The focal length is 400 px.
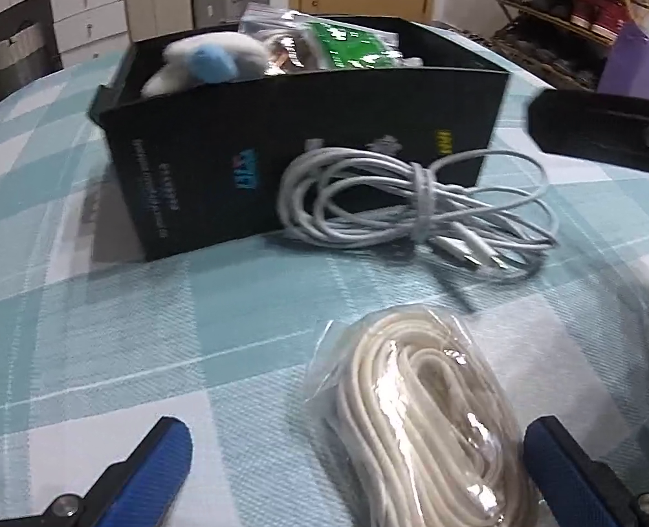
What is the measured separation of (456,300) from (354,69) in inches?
3.95

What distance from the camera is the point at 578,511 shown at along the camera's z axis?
6.3cm

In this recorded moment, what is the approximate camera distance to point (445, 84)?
15.4 cm

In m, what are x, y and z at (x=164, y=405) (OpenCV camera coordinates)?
(-0.055, 0.047, 0.121)

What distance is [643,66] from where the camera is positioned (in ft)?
2.80

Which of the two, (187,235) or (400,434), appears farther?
(187,235)

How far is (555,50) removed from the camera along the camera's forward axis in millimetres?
1245

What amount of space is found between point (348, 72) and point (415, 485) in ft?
0.46

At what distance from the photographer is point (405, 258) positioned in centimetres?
17.1

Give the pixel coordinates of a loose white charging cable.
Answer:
(413,205)

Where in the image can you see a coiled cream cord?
(429, 457)

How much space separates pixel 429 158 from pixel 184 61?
0.12m

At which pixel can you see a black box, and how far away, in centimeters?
(205,128), 13.5 centimeters

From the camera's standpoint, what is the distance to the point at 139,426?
0.377 feet

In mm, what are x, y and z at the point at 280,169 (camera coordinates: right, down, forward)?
(-18, -38, 159)

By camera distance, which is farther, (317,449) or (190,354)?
(190,354)

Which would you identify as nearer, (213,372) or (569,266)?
(213,372)

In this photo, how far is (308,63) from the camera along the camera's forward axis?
18.8cm

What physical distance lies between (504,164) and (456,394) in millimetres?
184

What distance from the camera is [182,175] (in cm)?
14.5
